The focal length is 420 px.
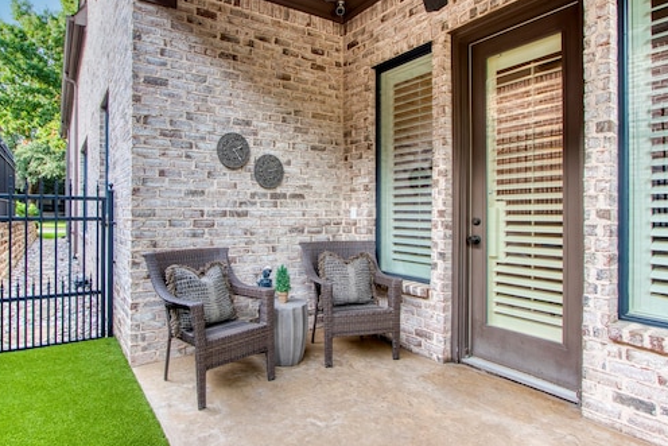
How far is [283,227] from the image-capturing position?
4.15 metres

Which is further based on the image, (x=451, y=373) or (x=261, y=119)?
(x=261, y=119)

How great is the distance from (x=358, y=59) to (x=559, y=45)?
1.99 metres

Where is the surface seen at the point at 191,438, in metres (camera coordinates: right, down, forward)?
(-0.78, 1.18, 2.25)

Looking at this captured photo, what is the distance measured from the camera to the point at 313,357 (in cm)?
355

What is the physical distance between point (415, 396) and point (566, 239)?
1.46 metres

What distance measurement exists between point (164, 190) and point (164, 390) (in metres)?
1.57

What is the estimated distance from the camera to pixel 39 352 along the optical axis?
3.43 metres

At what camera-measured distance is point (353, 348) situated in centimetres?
383

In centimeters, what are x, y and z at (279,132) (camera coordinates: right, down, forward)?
(-55, -90, 412)

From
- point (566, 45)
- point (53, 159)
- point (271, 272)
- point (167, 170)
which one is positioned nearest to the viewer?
point (566, 45)

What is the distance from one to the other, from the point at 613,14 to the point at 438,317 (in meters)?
2.35

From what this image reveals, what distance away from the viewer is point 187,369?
323 cm

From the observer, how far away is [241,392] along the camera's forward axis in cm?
285

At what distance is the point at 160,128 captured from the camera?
11.2 ft

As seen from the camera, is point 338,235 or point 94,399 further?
point 338,235

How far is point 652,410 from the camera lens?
2360 mm

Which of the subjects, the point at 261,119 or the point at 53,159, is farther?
the point at 53,159

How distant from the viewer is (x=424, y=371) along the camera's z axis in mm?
3323

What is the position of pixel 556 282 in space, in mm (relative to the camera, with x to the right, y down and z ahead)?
(1528, 407, 3003)

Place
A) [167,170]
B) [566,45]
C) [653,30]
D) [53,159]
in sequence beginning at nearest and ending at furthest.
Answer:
[653,30], [566,45], [167,170], [53,159]

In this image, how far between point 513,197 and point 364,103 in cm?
185

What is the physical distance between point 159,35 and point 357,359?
10.5ft
